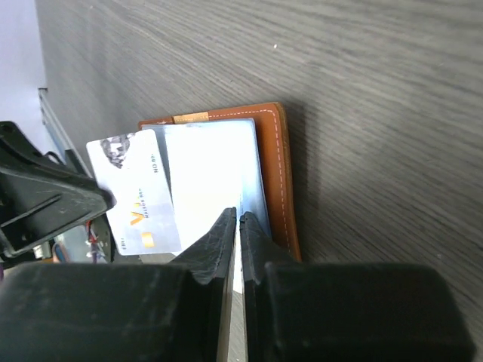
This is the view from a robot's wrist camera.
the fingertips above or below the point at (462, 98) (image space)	Below.
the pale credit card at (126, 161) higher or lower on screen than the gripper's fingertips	Higher.
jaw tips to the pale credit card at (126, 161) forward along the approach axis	5.2 centimeters.
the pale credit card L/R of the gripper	Left.
